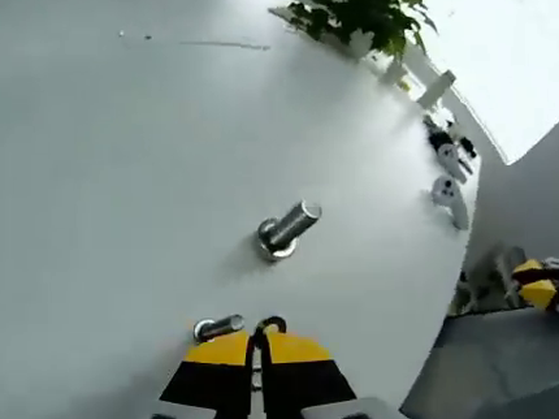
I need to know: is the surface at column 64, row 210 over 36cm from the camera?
No

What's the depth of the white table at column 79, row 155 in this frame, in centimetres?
Roughly 19.2cm.

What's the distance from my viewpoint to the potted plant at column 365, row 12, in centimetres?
Around 65.5cm.

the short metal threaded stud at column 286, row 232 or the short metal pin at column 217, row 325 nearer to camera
It's the short metal pin.

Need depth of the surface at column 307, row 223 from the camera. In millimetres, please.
Roughly 202mm.

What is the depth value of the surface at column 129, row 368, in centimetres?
About 13.8cm.

